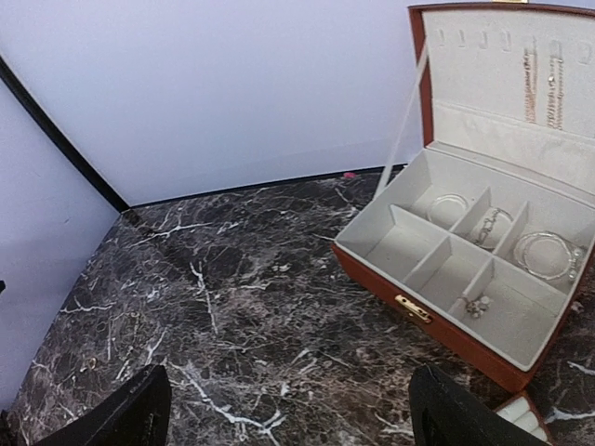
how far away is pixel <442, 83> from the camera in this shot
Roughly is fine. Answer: Looks like 30 centimetres.
